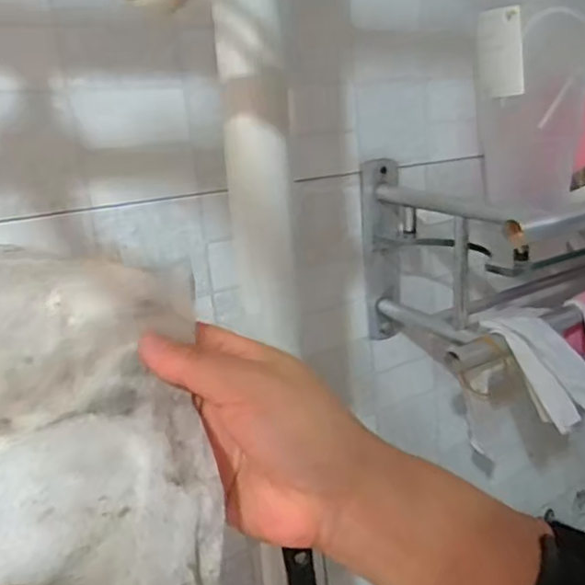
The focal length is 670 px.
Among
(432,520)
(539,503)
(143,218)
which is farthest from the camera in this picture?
(539,503)

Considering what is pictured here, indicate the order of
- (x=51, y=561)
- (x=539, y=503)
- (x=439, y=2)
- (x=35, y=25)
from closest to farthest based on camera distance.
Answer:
(x=51, y=561) → (x=35, y=25) → (x=439, y=2) → (x=539, y=503)

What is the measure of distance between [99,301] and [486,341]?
0.31 metres

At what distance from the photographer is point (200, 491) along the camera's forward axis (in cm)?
26.7

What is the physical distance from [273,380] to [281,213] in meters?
0.10

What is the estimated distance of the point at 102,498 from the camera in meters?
0.26

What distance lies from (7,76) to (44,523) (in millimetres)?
286

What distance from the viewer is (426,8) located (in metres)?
0.57

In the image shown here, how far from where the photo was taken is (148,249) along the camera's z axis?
0.48 m

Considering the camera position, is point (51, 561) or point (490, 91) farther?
point (490, 91)

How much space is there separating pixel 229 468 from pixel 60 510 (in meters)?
0.08

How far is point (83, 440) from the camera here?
0.890 feet

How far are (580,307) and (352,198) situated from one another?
0.22 meters

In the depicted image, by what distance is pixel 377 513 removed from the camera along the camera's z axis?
0.881 feet

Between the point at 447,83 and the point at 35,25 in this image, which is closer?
the point at 35,25

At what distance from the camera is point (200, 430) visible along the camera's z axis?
29.2cm

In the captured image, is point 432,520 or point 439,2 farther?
point 439,2

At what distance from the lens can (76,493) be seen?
257mm

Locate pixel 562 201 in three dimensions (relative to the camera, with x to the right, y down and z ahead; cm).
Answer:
(23.1, -7.8, 54.8)

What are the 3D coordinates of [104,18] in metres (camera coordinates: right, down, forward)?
(-0.115, -0.171, 0.441)

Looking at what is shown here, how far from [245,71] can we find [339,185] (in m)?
0.25

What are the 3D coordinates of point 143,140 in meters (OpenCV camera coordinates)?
(-0.097, -0.101, 0.465)

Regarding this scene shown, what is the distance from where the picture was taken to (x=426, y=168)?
2.016 ft
